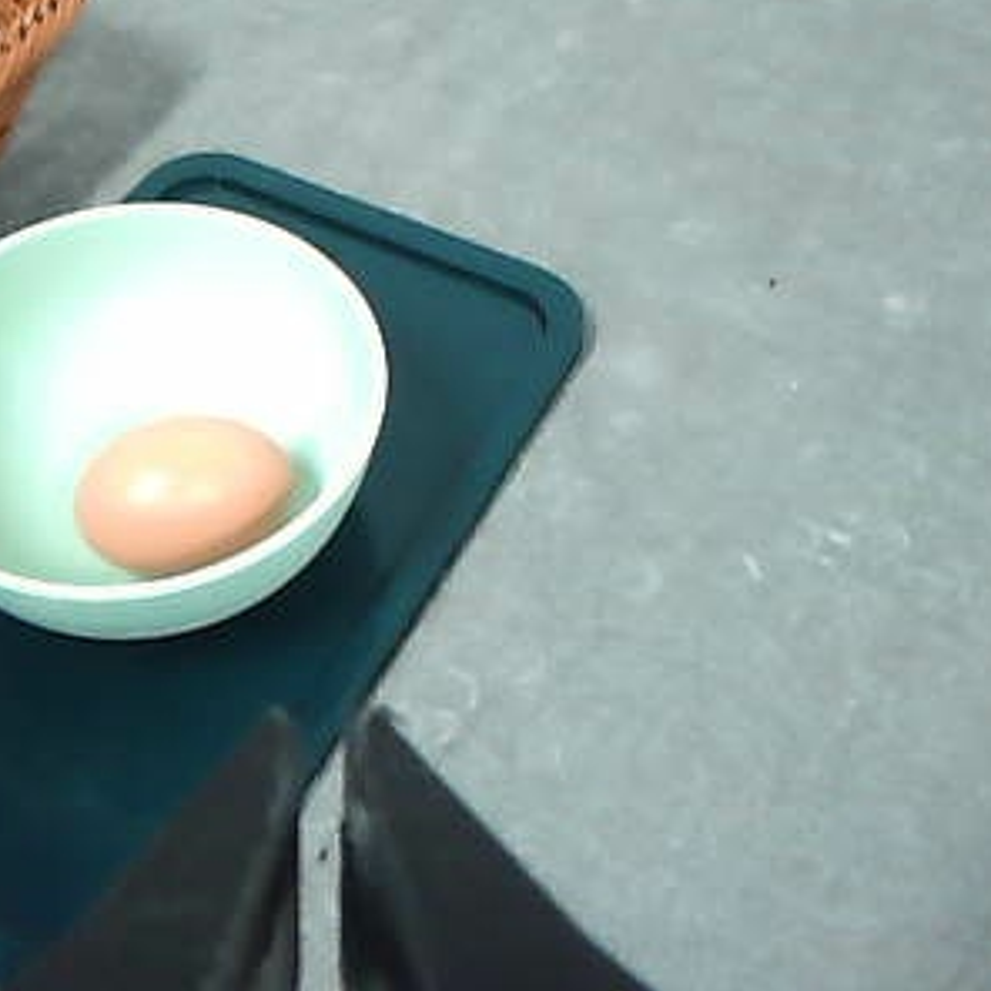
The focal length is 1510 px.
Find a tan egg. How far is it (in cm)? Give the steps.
Pixel: (179, 490)
Edges: (82, 525), (285, 457)
Size in pixels = √((285 - 82)² + (525 - 457)²) = 214 px
Real size ≈ 5.7 cm
Depth = focal length × real size / size in pixels = 1510 × 5.7 / 214 = 40.2 cm
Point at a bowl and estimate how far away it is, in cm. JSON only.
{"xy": [112, 319], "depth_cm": 44.2}
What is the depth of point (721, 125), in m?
0.54
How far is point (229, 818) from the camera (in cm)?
10.4
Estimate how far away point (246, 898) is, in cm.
9.2
